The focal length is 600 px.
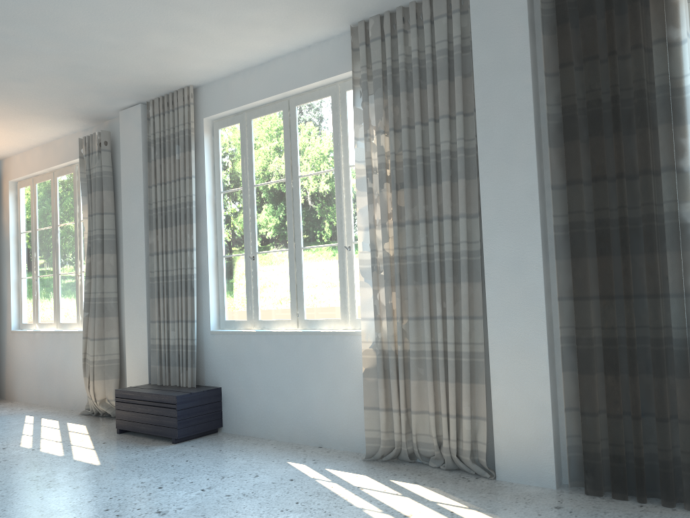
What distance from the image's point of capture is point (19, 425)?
6.15 meters

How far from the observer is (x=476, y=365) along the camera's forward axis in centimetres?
389

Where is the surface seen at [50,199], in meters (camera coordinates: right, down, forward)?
(-3.73, -0.84, 7.55)

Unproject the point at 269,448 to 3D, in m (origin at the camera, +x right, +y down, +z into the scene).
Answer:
(-0.60, 1.45, 4.76)

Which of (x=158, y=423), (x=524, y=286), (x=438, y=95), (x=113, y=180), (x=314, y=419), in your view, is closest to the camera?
(x=524, y=286)

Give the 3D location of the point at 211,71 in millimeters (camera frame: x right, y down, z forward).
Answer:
(-1182, -1734, 5307)

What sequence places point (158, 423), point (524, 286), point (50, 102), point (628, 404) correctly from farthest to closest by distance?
1. point (50, 102)
2. point (158, 423)
3. point (524, 286)
4. point (628, 404)

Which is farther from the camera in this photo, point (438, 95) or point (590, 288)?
point (438, 95)

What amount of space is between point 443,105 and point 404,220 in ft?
2.71

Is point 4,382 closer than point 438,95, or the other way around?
point 438,95

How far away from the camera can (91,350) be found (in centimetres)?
623

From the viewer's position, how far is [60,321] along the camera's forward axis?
736 centimetres

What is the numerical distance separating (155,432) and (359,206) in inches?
106

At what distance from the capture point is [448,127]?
13.1 feet

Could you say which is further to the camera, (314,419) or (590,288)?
(314,419)

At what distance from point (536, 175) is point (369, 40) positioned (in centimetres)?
174

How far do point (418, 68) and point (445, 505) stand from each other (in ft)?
9.31

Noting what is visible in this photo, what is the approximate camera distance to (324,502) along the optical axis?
11.4ft

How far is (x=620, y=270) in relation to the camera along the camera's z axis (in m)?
3.40

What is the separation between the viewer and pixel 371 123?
175 inches

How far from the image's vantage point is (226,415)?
5406mm

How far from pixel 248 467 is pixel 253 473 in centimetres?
15

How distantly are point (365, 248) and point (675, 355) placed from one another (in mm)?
2126
